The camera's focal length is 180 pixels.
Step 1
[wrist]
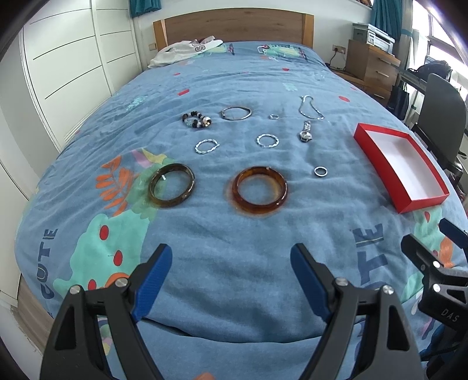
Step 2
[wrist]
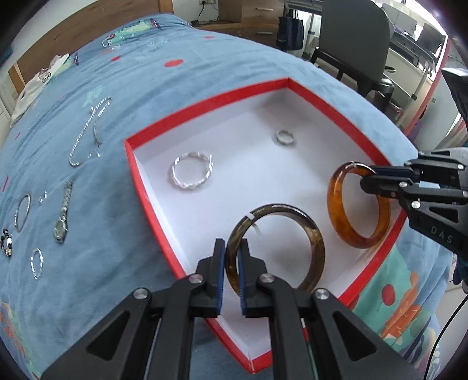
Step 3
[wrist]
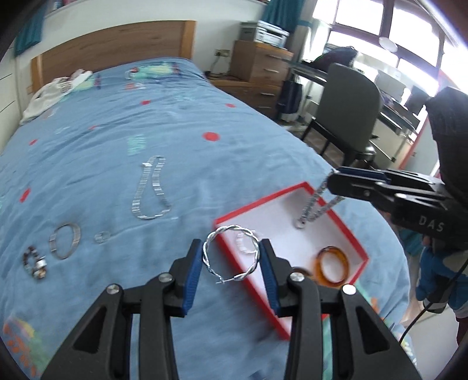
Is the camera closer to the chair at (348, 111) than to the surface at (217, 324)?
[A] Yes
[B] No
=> [B] No
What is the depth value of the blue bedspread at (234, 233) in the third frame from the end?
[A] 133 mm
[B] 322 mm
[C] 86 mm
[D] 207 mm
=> [D] 207 mm
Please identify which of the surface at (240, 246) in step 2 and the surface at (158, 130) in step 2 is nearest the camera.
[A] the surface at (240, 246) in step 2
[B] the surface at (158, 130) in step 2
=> [A] the surface at (240, 246) in step 2
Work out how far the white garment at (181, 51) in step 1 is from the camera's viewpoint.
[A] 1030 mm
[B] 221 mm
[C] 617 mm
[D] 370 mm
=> [A] 1030 mm
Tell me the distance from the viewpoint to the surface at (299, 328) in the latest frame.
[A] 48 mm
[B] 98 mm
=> [A] 48 mm
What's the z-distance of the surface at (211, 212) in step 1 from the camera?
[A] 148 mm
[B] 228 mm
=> [B] 228 mm
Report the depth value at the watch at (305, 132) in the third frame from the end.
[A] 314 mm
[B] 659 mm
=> [A] 314 mm
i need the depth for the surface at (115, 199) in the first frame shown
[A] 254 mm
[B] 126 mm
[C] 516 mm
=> [A] 254 mm
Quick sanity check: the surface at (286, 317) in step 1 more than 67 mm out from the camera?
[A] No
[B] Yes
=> [B] Yes
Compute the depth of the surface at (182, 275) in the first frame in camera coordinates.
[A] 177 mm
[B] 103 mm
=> [A] 177 mm
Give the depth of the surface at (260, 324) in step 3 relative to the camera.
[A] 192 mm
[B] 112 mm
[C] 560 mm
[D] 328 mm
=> [A] 192 mm
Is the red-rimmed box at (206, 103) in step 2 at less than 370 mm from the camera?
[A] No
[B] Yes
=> [B] Yes
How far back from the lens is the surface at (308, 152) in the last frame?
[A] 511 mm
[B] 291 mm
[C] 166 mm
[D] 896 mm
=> [A] 511 mm
